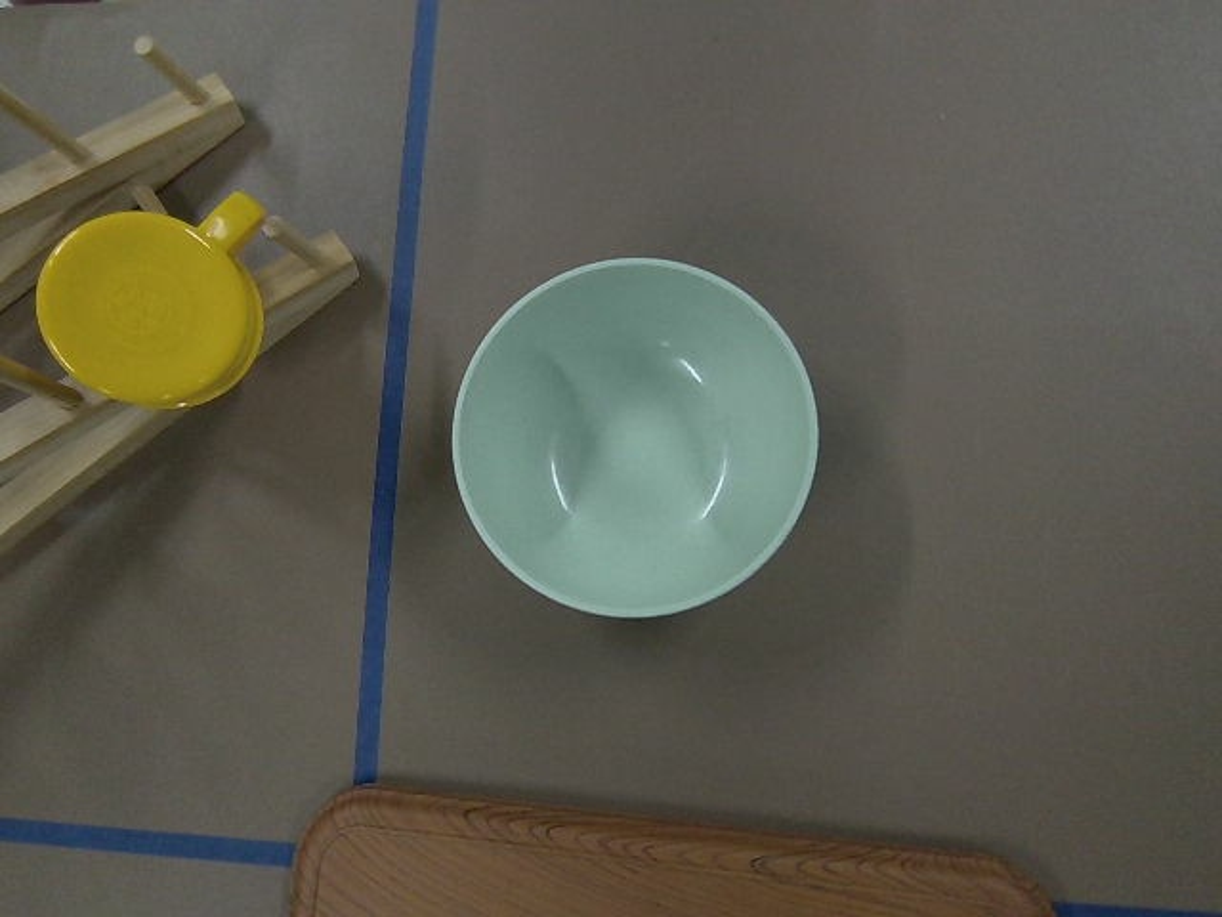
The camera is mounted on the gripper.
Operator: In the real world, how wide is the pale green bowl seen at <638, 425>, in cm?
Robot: 13.2 centimeters
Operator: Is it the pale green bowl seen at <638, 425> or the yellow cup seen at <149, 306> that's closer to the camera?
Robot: The yellow cup
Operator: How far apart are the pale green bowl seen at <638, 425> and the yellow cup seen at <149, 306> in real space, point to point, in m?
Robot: 0.188 meters
